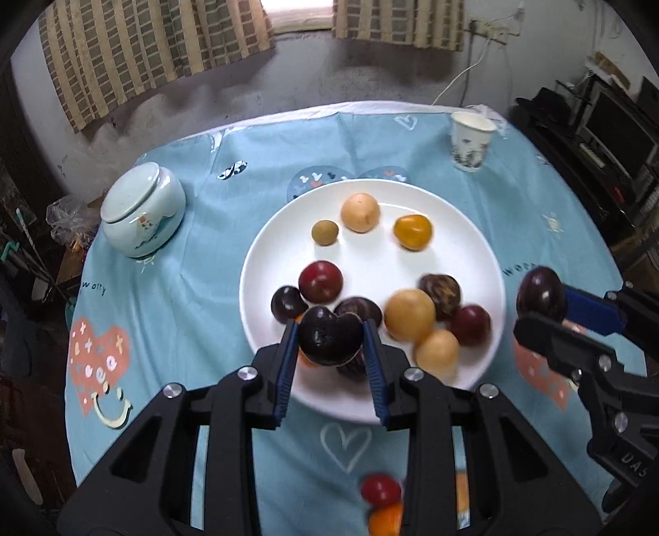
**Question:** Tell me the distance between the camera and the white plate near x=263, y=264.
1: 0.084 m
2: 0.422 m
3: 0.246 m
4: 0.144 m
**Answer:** 3

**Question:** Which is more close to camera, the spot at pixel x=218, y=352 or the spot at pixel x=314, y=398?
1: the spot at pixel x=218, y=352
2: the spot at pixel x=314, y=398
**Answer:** 2

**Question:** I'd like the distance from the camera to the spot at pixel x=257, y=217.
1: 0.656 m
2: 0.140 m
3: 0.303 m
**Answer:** 3

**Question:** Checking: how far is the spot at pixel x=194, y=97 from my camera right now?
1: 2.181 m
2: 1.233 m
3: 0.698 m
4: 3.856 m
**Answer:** 3

